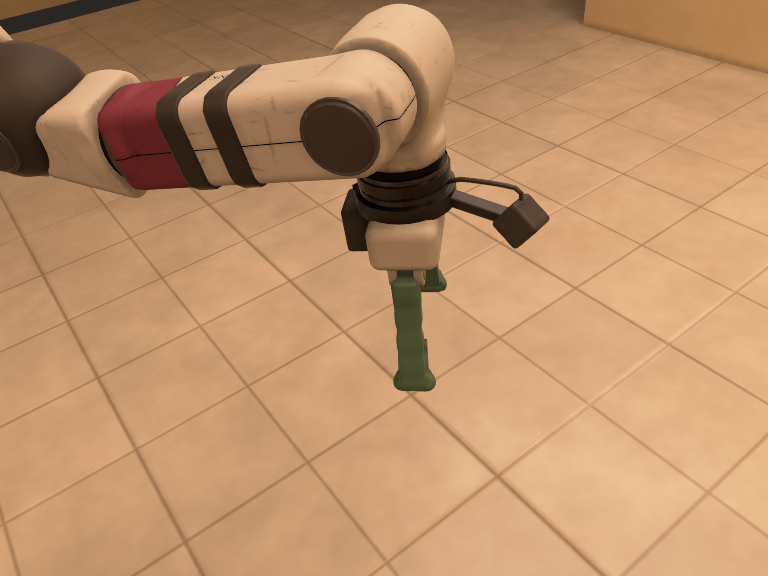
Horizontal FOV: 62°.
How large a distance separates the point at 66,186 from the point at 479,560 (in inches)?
85.65

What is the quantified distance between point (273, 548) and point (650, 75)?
2588 millimetres

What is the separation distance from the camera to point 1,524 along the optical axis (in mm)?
1386

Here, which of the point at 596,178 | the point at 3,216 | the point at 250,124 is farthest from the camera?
the point at 3,216

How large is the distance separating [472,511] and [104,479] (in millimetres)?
835

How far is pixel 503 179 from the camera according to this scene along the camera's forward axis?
2.291m

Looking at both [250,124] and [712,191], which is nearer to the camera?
[250,124]

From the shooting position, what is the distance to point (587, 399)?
150.4 cm

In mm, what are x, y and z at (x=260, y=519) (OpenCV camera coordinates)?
(-261, 489, 1340)

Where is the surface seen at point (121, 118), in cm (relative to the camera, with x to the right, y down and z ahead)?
(-15.3, -9.9, 37.0)

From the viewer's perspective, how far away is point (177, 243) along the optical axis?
2.163m

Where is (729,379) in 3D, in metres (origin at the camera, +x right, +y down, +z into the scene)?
(0.824, 0.218, 1.512)

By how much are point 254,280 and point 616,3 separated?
2.445 metres

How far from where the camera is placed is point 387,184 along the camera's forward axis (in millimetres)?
402

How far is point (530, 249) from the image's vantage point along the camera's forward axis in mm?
1964

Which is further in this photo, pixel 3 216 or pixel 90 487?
pixel 3 216

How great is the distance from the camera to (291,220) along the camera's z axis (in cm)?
220.9

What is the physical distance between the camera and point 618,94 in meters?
2.738

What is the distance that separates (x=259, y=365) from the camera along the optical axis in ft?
5.531

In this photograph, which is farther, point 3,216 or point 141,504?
point 3,216

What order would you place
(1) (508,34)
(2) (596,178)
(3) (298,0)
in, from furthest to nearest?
(3) (298,0) → (1) (508,34) → (2) (596,178)

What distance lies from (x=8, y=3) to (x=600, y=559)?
5.206m

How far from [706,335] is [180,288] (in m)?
1.504
